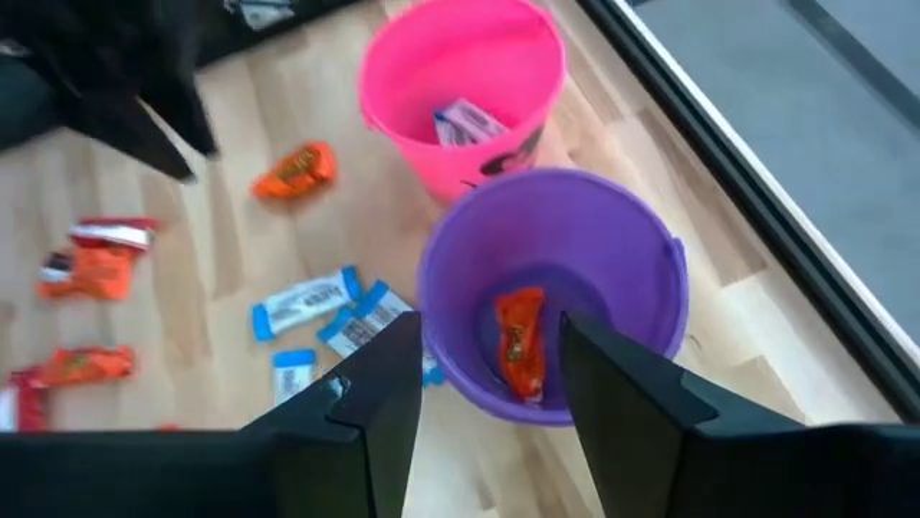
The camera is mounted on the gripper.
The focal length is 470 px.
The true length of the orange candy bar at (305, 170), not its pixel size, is 8.2 cm.
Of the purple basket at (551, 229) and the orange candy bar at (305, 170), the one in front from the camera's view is the purple basket.
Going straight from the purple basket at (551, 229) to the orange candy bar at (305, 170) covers 23.8 cm.
